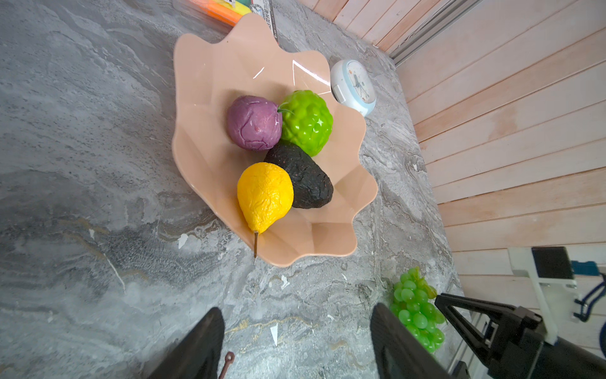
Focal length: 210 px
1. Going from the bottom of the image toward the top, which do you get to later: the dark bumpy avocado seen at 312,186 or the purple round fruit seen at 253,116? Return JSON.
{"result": "the purple round fruit"}
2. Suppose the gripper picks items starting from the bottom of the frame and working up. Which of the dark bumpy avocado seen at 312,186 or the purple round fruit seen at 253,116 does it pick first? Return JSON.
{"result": "the dark bumpy avocado"}
